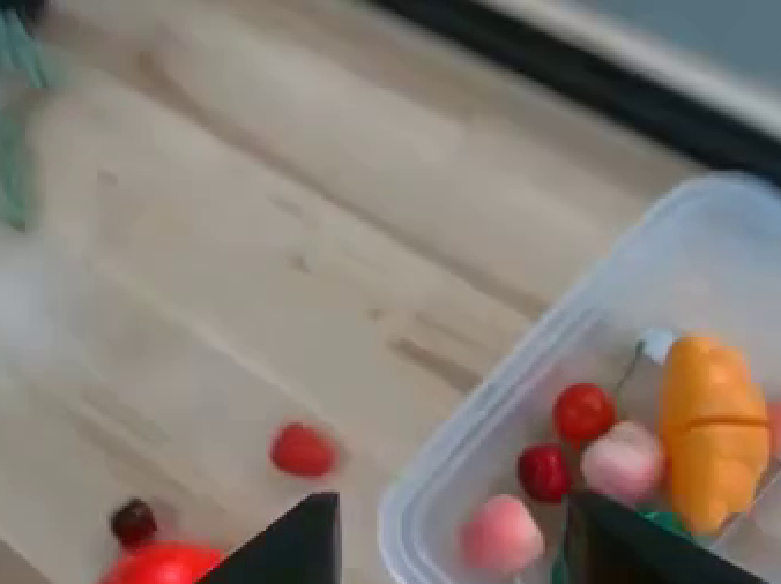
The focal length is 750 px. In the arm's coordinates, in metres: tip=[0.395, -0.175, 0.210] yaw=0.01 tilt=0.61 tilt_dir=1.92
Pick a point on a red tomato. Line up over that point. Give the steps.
Red tomato: at (585, 414)
Going straight down, the gripper lands at: (531, 541)
Gap right in the picture: about 0.022 m
Gap up in the picture: about 0.050 m
Picture right, in the arm's axes = (cos(yaw), sin(yaw)) = (cos(0.01), sin(0.01)) = (1.000, 0.010)
Picture up, in the arm's axes = (-sin(yaw), cos(yaw)) = (-0.010, 1.000)
Move = gap right * picture right + gap up * picture up = 0.022 * (1.000, 0.010) + 0.050 * (-0.010, 1.000) = (0.021, 0.050) m
Goal = tip + move = (0.395, -0.175) + (0.021, 0.050) = (0.416, -0.125) m
Distance to move = sqrt(0.021^2 + 0.050^2) = 0.054 m
Lined up already (within 0.02 m)? 0.054 >= 0.02, so no
